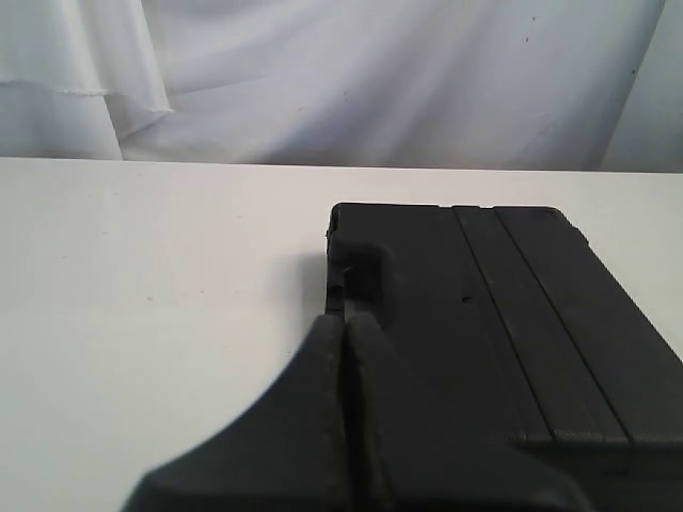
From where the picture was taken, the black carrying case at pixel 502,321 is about 34.5 cm away.
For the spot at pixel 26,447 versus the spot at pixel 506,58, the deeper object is the spot at pixel 506,58.
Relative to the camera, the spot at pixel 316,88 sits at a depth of 82.7 cm.
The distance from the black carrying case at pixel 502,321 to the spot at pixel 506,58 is 60.5 cm.
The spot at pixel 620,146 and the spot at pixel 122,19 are 80.9 cm apart.
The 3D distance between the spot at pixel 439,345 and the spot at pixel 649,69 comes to 72.5 cm.
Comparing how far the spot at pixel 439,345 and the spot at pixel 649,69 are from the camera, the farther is the spot at pixel 649,69.
